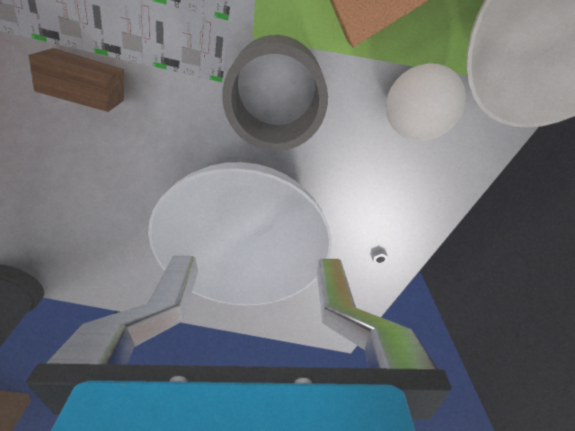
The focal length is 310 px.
Input: Check if the ball at column 426, row 101 is closer to camera than the point at column 295, row 264. (Y/N)
Output: Y
Input: What's the distance to the nut at column 379, row 254 from the camera position, in cm?
Output: 43.4
Input: How far from the block at column 77, row 79 is the bowl at column 242, row 233, in cm?
Output: 23.6
Input: what is distance of the block at column 77, row 79 to the camera
In cm, please.
Output: 27.0
Input: Tell me the distance from the camera to the bowl at column 242, row 233. In cm, please.
Output: 41.7
